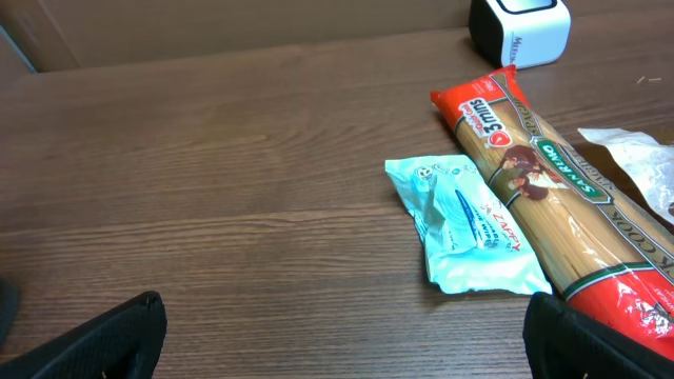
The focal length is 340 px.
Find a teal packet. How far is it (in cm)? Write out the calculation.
Pixel: (480, 256)
Edges: (424, 244), (508, 211)
Size in pixels = √((508 - 424)² + (244 - 211)²) = 90 px
True size ≈ 6.7 cm
Distance = focal length · true size / size in pixels = 340 · 6.7 / 90 = 25.3 cm
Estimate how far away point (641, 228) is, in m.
0.23
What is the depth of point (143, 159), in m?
0.39
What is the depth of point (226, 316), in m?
0.25
